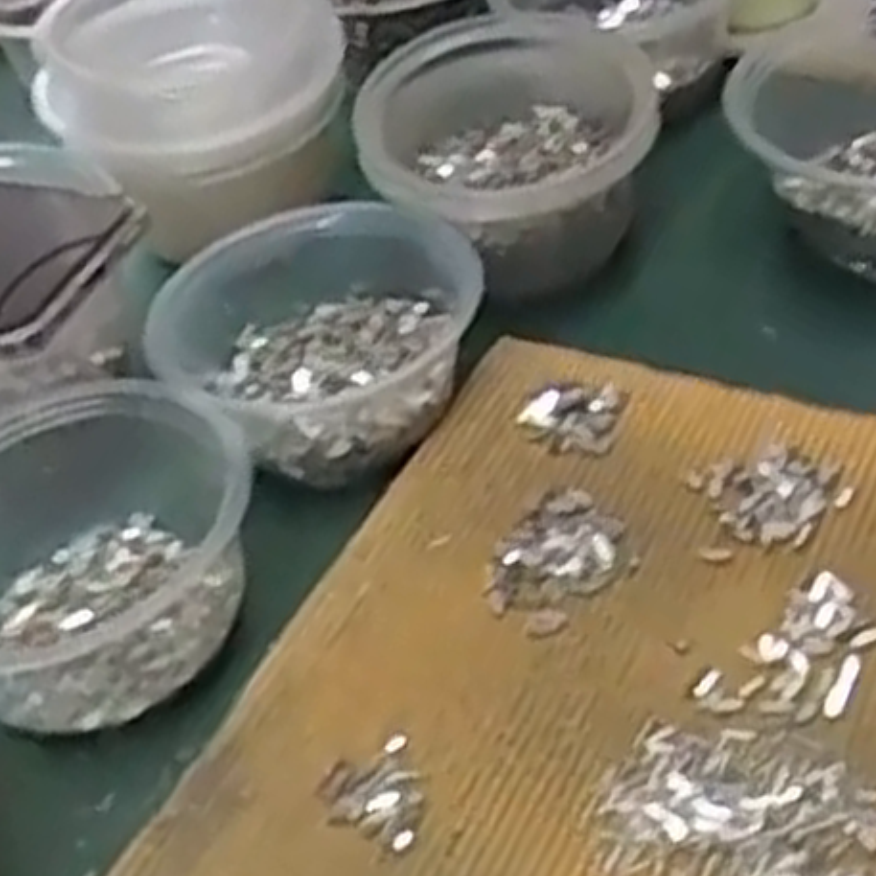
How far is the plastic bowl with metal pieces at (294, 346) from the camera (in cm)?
55.9
